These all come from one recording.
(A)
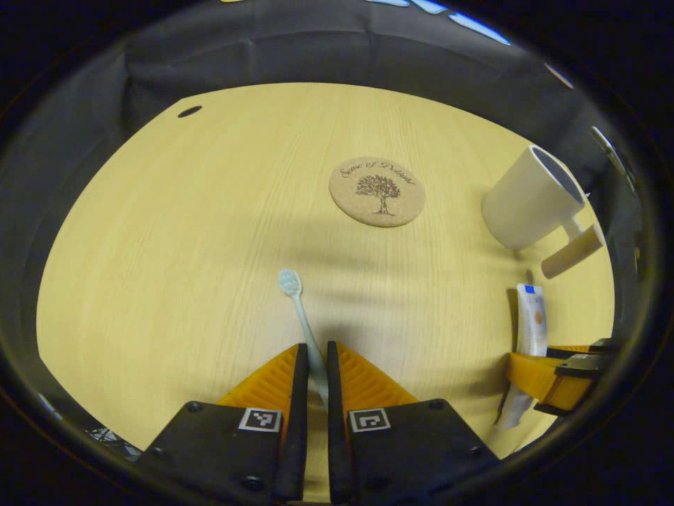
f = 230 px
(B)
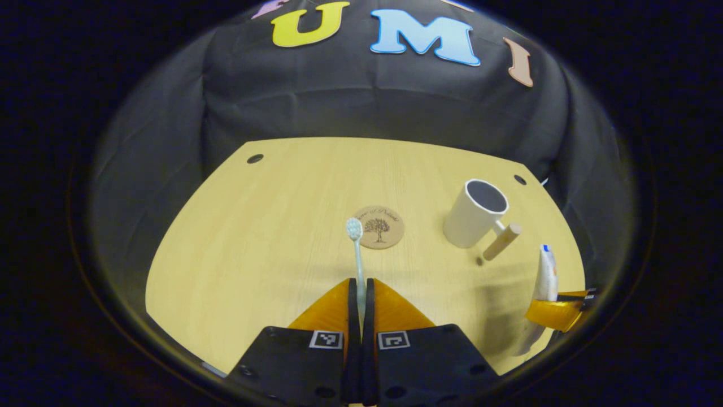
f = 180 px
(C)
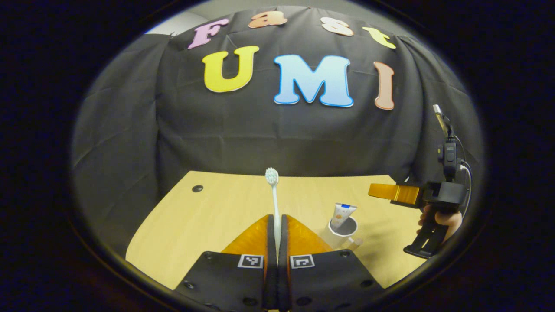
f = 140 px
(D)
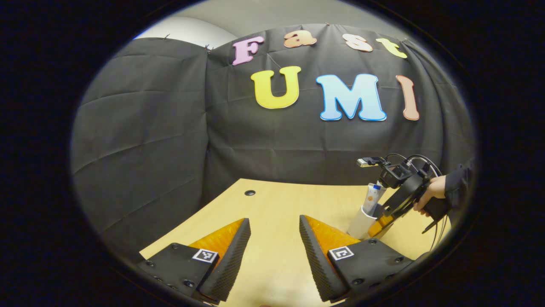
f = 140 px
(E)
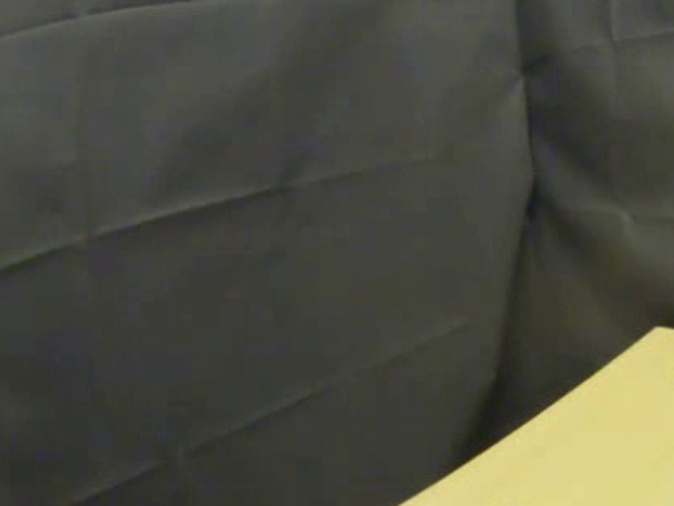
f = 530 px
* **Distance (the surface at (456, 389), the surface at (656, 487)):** 69.4 cm
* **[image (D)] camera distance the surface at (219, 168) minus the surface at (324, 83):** 34.3 cm
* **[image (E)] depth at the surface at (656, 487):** 38.6 cm
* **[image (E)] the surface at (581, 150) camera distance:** 99.8 cm
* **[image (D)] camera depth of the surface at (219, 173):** 104.0 cm
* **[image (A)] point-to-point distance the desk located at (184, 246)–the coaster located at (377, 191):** 18.9 cm
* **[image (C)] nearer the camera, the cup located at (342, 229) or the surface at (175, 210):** the cup located at (342, 229)
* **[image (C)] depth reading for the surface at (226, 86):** 60.1 cm
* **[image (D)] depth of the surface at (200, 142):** 102.7 cm
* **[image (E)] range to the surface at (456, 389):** 107.6 cm
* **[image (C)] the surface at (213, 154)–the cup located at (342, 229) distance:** 74.0 cm
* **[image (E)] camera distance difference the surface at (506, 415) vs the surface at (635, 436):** 67.8 cm
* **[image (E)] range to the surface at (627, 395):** 57.3 cm
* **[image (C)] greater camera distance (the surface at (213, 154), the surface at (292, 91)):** the surface at (213, 154)
